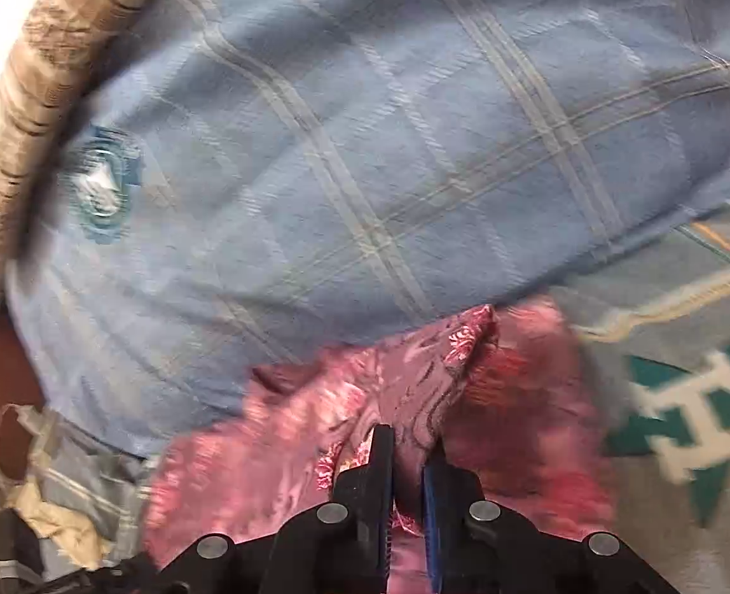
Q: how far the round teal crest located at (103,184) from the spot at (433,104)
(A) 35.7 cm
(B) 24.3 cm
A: A
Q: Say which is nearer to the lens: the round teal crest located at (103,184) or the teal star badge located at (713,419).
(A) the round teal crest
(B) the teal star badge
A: B
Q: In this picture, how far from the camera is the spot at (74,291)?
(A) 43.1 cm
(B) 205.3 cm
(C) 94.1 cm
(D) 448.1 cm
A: A
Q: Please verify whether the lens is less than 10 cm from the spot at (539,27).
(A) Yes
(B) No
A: B
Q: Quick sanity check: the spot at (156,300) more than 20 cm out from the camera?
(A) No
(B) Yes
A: B
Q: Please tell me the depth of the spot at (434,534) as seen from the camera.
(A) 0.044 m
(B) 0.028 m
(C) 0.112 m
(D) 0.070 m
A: D
